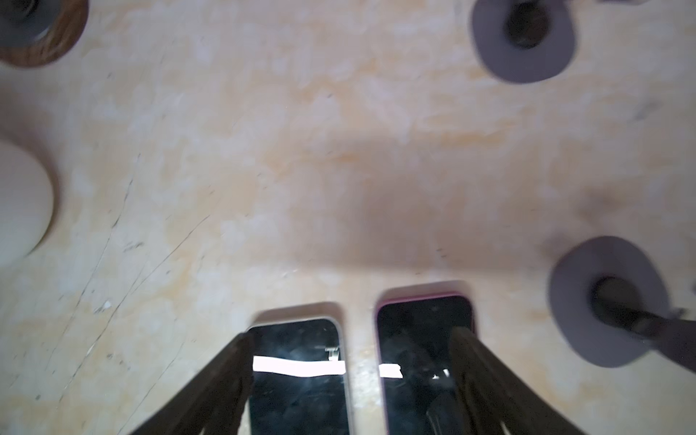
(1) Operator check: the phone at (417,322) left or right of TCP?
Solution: right
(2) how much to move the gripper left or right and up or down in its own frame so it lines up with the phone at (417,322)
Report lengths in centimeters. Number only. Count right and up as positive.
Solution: (4.8, -5.8)
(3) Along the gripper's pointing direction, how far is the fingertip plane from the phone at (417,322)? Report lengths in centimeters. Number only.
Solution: 6.5
